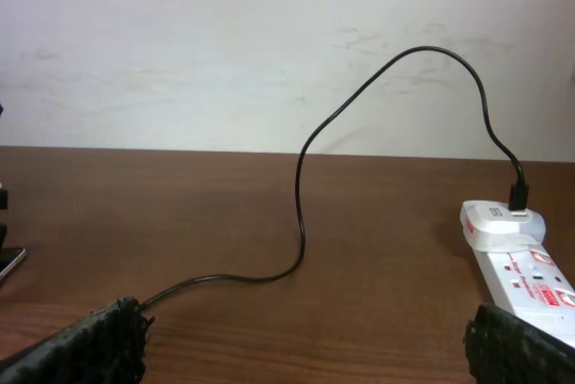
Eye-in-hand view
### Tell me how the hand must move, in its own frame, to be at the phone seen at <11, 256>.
Left: 33.8 centimetres; down: 15.6 centimetres; forward: 24.6 centimetres.

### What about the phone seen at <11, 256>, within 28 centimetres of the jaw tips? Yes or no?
No.

